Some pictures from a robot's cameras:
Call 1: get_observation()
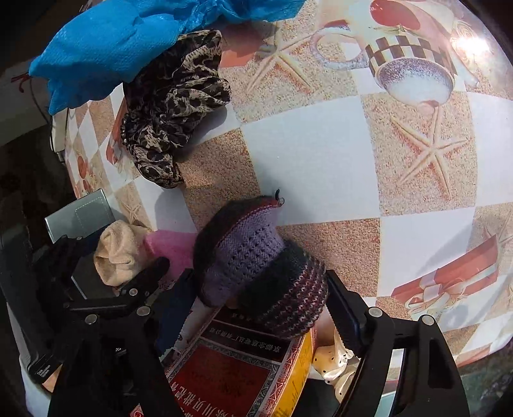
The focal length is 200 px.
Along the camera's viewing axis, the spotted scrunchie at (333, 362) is 5 in out.
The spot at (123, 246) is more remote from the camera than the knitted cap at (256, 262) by 2 in.
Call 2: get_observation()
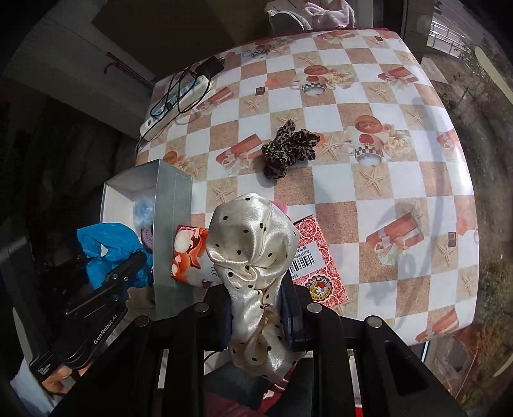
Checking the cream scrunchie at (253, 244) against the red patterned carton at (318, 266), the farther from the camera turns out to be the red patterned carton.
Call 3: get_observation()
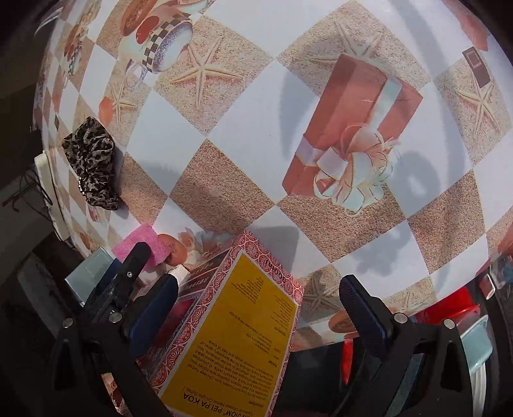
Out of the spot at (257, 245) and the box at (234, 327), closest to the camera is the box at (234, 327).
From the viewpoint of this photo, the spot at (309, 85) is 3 in away.
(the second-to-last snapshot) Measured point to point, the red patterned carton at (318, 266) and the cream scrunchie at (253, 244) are 3 in apart.
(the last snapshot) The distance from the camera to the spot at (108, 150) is 5 in.
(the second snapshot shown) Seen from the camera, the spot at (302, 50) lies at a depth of 13 in.
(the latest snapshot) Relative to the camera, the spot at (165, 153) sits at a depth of 5 in.
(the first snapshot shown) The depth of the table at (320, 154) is 4 in.
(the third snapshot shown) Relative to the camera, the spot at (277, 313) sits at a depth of 5 in.
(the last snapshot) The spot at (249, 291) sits 5 in from the camera.
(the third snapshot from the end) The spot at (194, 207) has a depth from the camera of 6 in.
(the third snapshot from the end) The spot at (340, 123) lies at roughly 3 in from the camera.
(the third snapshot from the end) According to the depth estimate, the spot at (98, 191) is 8 in from the camera.
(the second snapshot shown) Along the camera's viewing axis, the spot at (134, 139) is 53 in out.
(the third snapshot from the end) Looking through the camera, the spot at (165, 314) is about 3 in away.
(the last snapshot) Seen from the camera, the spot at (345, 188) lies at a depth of 4 in.
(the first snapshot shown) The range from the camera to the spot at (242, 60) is 3 in.
